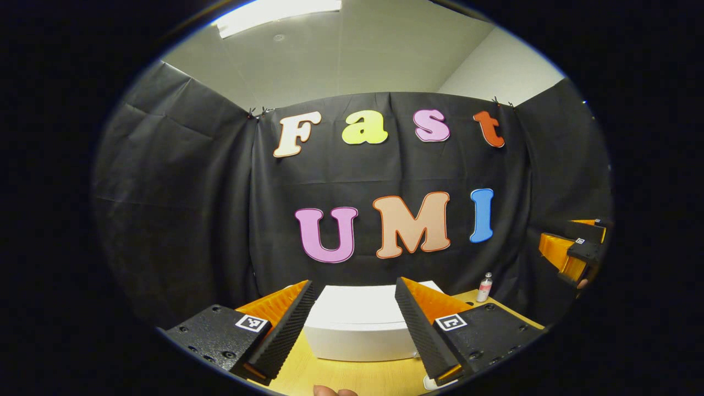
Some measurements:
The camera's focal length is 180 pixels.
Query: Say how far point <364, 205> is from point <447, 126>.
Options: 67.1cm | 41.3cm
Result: 67.1cm
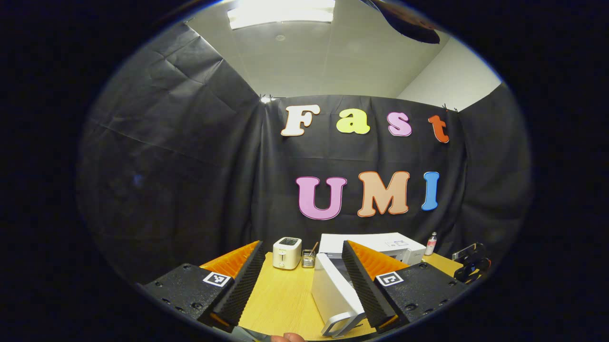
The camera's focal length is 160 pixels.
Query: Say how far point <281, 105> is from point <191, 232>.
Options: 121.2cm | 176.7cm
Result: 121.2cm
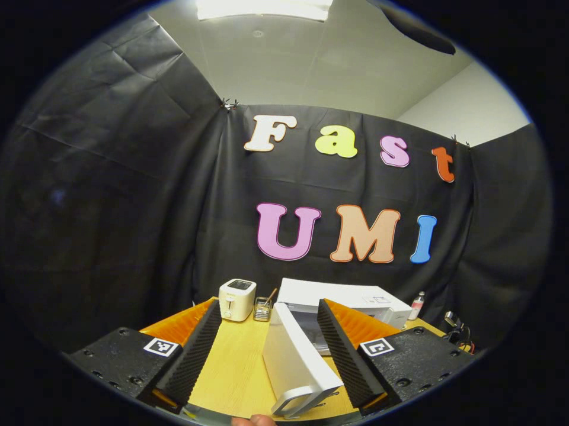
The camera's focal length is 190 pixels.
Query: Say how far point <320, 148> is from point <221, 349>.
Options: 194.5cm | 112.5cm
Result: 112.5cm
